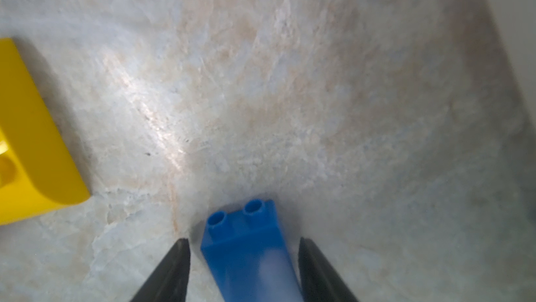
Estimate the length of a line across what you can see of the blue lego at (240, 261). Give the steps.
Real size ≈ 3.1 cm
Edges: (211, 271), (286, 248)
Size in pixels = √((286 - 211)² + (271 - 248)²) = 78 px
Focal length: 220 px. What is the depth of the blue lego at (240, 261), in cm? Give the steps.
Distance = focal length · real size / size in pixels = 220 · 3.1 / 78 = 8.7 cm
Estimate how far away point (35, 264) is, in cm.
10.7
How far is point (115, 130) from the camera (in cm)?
8.9
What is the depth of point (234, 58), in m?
0.08
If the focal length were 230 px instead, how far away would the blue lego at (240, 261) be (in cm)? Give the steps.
Distance = focal length · real size / size in pixels = 230 · 3.1 / 78 = 9.1 cm
